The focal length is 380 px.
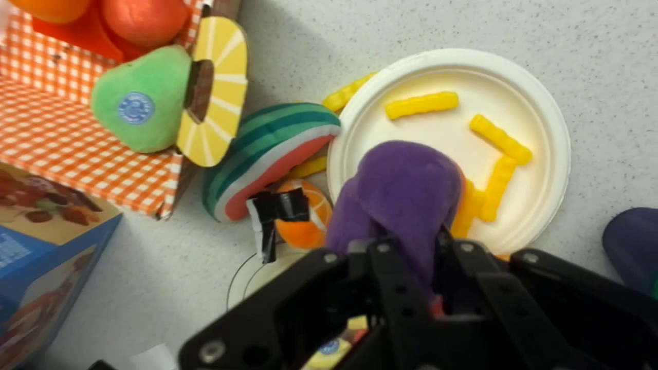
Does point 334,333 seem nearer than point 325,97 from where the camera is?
Yes

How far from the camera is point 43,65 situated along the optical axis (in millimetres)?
317

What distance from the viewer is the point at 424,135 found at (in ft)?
0.961

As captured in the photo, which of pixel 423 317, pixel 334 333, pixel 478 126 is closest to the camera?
pixel 423 317

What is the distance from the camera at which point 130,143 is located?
267 millimetres

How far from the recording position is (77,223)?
0.311m

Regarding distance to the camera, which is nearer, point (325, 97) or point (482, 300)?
point (482, 300)

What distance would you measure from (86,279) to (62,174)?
0.605 ft

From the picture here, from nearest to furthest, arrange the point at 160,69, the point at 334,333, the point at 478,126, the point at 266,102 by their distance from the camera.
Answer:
the point at 334,333 → the point at 160,69 → the point at 478,126 → the point at 266,102

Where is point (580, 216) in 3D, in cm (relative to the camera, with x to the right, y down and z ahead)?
(19.8, 2.4, 30.0)

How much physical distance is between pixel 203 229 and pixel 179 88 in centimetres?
14.2

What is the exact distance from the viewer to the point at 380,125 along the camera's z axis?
0.959ft

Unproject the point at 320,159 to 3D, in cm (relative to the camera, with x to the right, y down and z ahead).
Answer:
(-0.8, -2.1, 29.7)

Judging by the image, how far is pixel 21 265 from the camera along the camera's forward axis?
0.256 m

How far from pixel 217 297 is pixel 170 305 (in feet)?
0.176

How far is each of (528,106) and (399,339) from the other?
0.814ft

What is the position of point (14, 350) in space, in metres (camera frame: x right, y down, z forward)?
(-0.272, 0.142, 0.325)

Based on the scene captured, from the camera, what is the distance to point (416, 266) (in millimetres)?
139

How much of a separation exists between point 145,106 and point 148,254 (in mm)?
172

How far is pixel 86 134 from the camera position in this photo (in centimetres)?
28.4

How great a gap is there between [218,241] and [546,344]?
1.024 ft

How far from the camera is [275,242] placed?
11.44 inches
